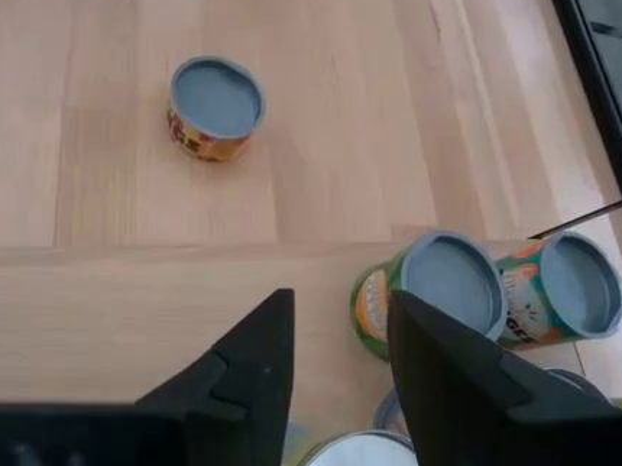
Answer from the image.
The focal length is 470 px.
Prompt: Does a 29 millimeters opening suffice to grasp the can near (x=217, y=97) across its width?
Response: No

